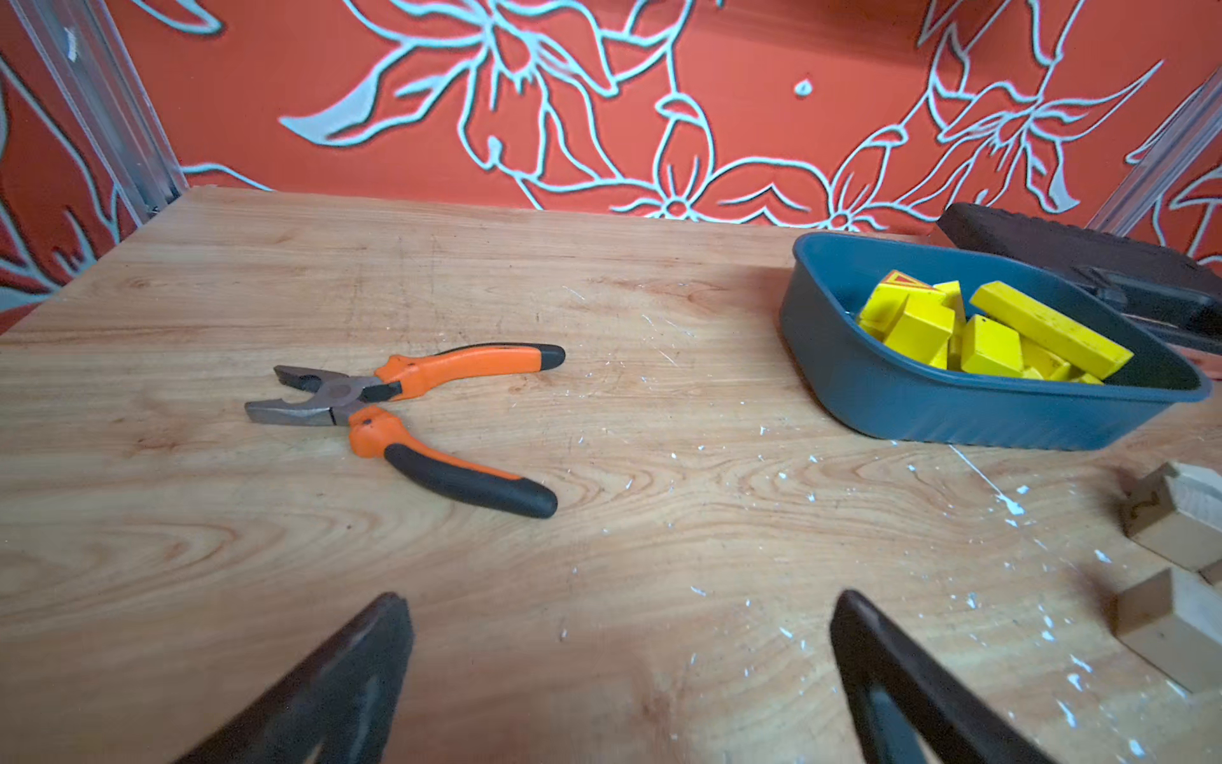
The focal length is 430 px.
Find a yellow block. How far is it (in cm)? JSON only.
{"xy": [990, 340], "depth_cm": 29.8}
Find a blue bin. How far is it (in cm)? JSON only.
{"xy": [897, 399], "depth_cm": 24.9}
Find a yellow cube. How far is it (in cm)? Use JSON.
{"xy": [918, 332], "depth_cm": 27.8}
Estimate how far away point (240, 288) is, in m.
0.292
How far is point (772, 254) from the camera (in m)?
0.457
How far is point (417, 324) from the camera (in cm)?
29.2
